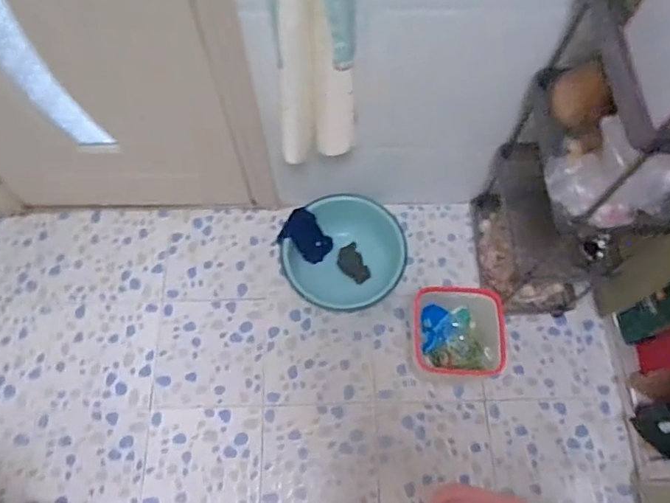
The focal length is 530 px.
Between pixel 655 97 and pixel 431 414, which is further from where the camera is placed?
pixel 431 414

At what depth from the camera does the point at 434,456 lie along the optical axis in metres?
1.379

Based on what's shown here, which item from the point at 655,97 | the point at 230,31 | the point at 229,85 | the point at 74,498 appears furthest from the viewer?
the point at 74,498

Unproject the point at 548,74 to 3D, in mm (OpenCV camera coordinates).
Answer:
(444, -369, 1106)

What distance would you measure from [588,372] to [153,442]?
118.6cm

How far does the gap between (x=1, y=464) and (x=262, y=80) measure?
1.171 meters

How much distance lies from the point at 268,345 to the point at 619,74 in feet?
3.523

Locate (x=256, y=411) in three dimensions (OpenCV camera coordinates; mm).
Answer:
(-208, 426, 1429)

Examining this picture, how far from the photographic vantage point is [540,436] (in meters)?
1.413

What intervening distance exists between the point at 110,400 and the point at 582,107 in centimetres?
133.7

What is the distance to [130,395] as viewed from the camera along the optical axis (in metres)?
1.449

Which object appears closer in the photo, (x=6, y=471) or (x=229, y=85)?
(x=229, y=85)

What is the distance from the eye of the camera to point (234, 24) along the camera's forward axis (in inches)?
40.10

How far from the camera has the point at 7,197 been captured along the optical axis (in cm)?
158.9

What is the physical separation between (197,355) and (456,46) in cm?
107.2

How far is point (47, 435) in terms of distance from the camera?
140.1cm

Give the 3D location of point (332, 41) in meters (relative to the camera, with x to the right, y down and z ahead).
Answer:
(-0.005, -0.369, 0.940)

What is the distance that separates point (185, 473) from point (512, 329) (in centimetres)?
96.0

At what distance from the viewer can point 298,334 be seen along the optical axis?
4.991ft

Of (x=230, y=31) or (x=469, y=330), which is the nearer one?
(x=230, y=31)

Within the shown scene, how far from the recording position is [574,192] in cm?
93.6

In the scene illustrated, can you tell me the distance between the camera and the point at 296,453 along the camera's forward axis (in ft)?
4.568

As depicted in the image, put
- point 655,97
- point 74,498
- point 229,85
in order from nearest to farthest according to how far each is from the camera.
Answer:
point 655,97, point 229,85, point 74,498
